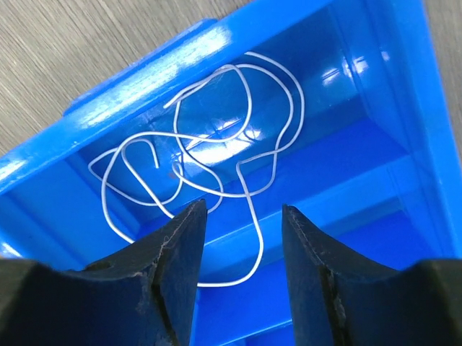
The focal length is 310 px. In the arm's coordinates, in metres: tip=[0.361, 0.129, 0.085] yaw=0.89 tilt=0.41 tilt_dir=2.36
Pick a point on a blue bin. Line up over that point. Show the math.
Blue bin: pixel (369, 174)
Spot straight below the gripper: (240, 152)
Error right in the picture ≈ 0.064 m
Error up in the picture ≈ 0.012 m (measured in the arm's xy plane; from this camera angle, the point appears below the landing spot)
Picture right, in the arm's axes = (cos(yaw), sin(yaw)) = (cos(0.89), sin(0.89)) = (0.629, 0.777)
Picture up, in the arm's axes = (-sin(yaw), cos(yaw)) = (-0.777, 0.629)
Move = error right × picture right + error up × picture up = 0.064 × (0.629, 0.777) + 0.012 × (-0.777, 0.629) = (0.031, 0.057) m
Goal = tip + move = (0.361, 0.129) + (0.031, 0.057) = (0.392, 0.186) m
Distance to move = √(0.031² + 0.057²) = 0.065 m
Lined up before moving (within 0.02 m)? 0.065 ≥ 0.02, so no
